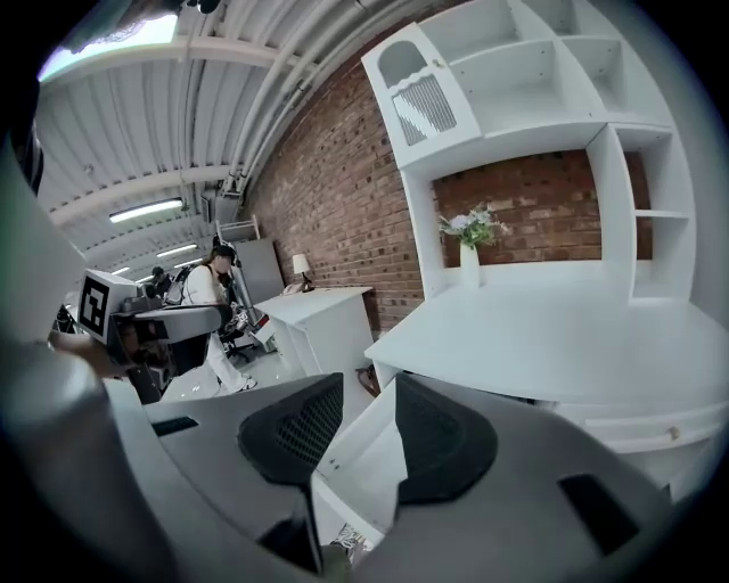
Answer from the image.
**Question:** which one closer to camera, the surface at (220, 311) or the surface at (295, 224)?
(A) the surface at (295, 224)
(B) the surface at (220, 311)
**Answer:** (B) the surface at (220, 311)

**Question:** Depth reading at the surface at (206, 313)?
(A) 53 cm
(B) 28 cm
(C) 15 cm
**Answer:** (C) 15 cm

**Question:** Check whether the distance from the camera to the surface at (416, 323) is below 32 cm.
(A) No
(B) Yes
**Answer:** (A) No

